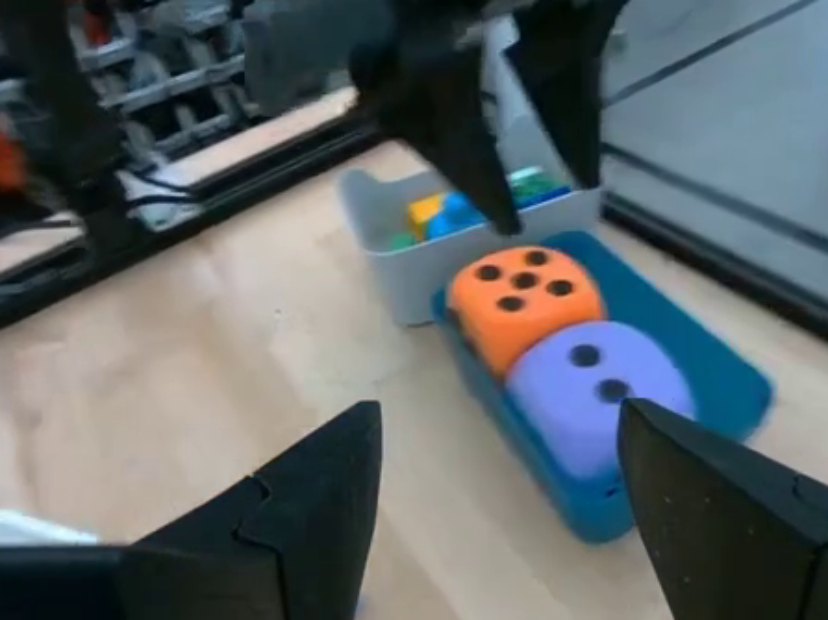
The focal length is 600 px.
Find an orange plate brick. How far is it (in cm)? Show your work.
Position in the image: (525, 291)
Edges: (463, 333), (581, 266)
Apparent size = sqrt((581 - 463)^2 + (333 - 266)^2) = 136 px
Physical size ≈ 8.5 cm
Distance = focal length * physical size / apparent size = 600 * 8.5 / 136 = 37.5 cm
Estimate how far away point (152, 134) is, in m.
2.082
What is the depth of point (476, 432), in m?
0.397
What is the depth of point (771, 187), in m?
1.882
